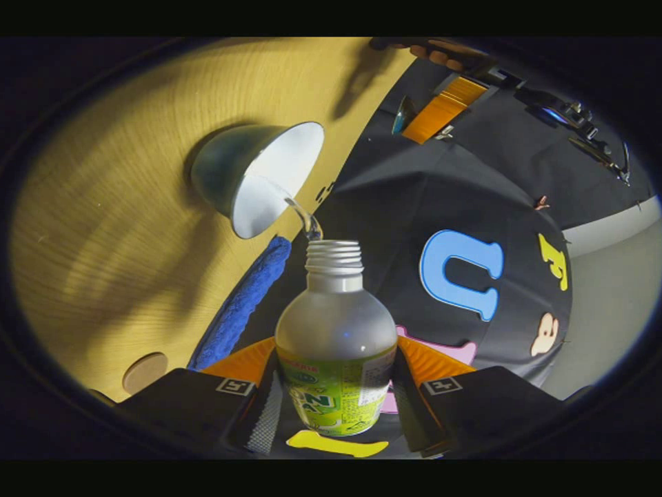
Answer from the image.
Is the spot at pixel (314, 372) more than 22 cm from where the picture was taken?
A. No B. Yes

A. No

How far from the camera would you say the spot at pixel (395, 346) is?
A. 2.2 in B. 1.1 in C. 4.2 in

C. 4.2 in

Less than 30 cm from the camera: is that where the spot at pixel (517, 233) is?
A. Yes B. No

B. No

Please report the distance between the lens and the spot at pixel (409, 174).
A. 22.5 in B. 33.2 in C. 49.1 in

A. 22.5 in

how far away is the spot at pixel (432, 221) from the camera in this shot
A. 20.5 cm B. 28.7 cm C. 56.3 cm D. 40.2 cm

C. 56.3 cm

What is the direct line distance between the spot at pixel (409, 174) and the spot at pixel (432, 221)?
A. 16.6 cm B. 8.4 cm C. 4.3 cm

A. 16.6 cm

